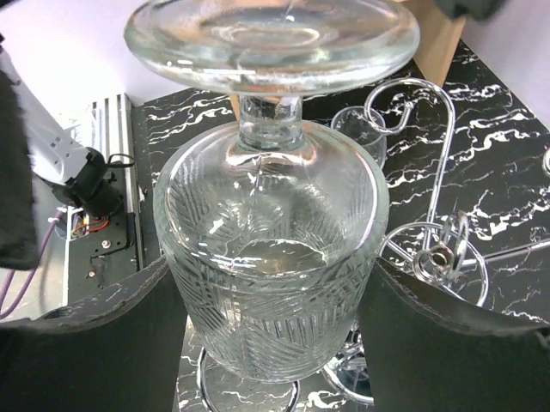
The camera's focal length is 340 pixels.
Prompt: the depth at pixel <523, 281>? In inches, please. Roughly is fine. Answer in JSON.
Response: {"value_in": 18}

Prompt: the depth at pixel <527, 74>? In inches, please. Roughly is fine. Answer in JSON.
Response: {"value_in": 23}

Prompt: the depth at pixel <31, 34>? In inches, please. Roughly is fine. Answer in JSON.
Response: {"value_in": 25}

